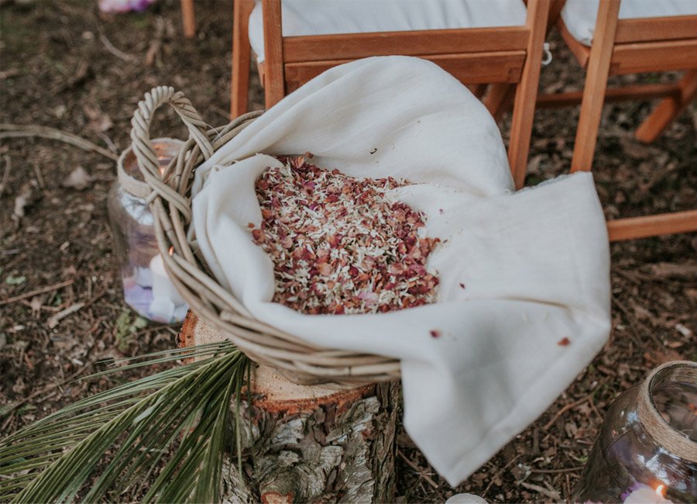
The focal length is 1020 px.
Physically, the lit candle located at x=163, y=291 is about eleven centimetres in length.
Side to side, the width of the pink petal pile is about twenty-six centimetres.
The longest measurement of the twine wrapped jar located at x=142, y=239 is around twenty-nine centimetres.
